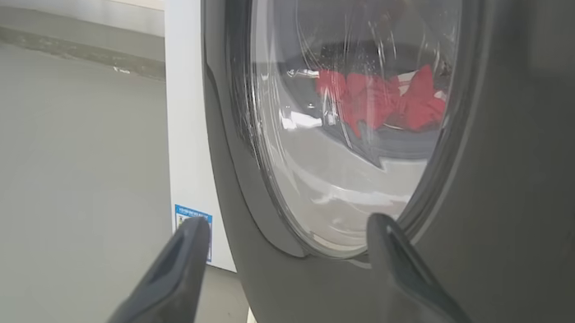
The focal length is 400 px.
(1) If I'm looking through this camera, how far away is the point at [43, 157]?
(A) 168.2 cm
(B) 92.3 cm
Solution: (B) 92.3 cm
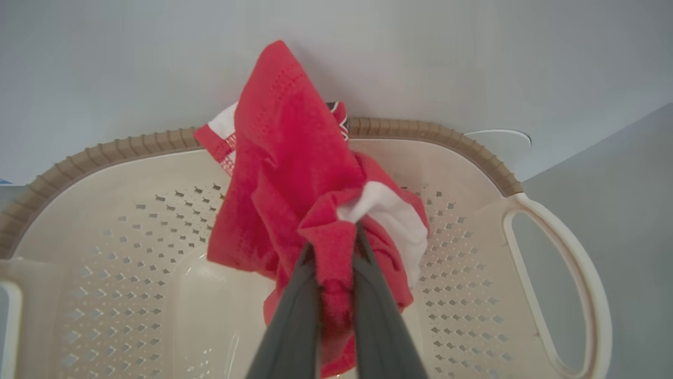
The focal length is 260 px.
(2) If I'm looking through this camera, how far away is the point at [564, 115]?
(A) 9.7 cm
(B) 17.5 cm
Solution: (B) 17.5 cm
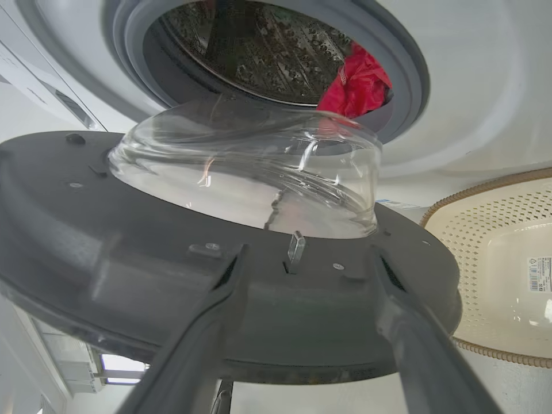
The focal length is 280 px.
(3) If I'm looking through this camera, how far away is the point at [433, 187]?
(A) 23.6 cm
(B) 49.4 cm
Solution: (B) 49.4 cm
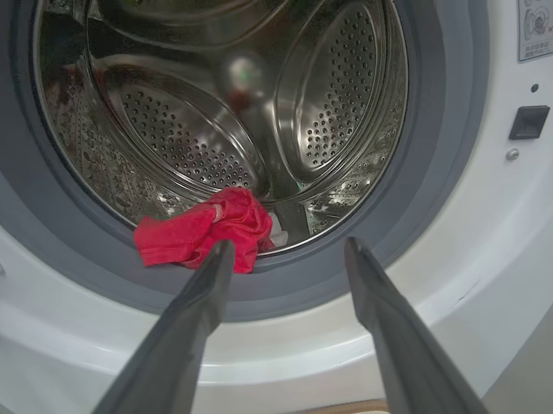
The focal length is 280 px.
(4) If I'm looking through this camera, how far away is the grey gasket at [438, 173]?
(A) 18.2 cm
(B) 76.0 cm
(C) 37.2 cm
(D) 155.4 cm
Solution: (A) 18.2 cm
